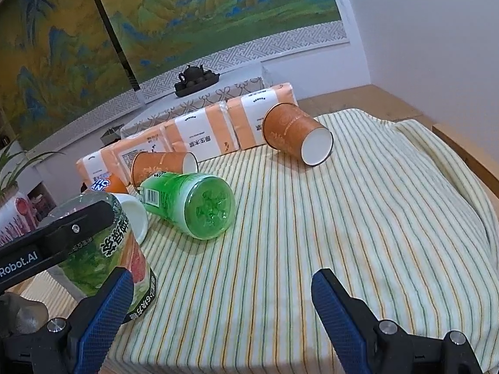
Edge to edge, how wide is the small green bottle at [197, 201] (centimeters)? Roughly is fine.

6 cm

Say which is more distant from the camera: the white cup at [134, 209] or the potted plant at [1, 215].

the potted plant

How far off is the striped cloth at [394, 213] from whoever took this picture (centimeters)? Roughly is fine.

21 cm

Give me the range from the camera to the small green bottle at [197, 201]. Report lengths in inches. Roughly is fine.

10 in

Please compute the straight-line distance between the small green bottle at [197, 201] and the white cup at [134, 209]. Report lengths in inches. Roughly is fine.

4 in

